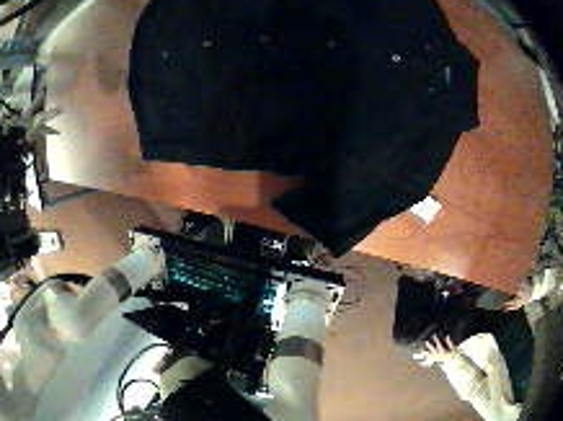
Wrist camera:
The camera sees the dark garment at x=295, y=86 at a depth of 253 mm.
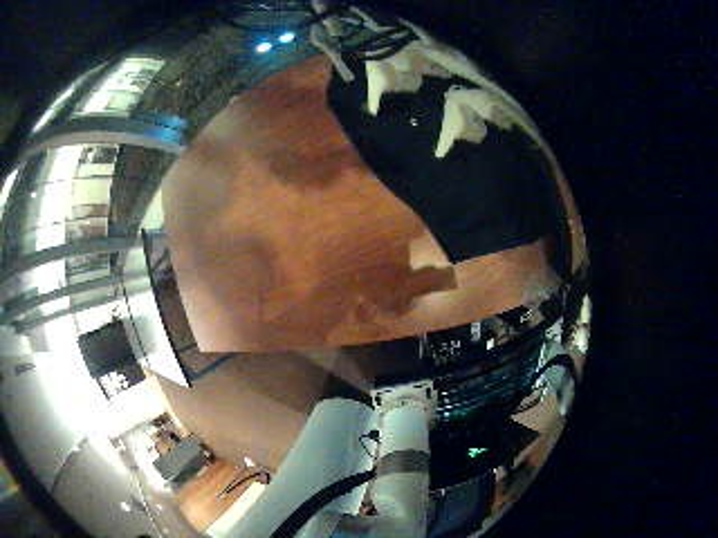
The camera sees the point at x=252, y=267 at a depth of 313 mm.
